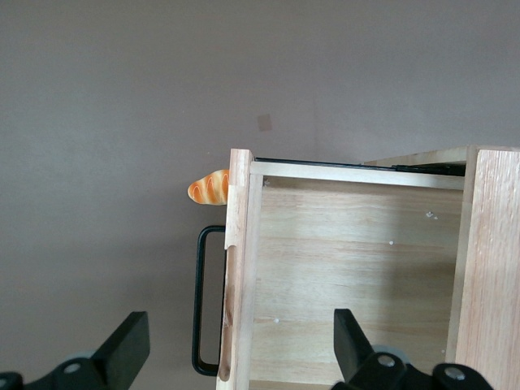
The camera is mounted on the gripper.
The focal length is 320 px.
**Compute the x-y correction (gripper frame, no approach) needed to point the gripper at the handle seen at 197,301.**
Left by 0.059 m and down by 0.090 m

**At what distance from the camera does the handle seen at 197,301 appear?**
0.347 m

